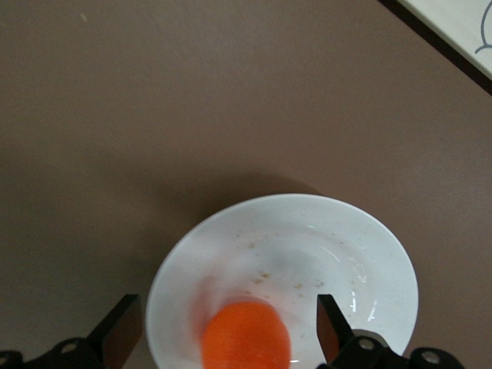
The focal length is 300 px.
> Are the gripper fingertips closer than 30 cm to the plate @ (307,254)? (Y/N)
Y
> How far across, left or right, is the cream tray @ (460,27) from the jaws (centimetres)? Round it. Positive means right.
17
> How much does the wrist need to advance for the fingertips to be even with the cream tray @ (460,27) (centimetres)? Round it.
8
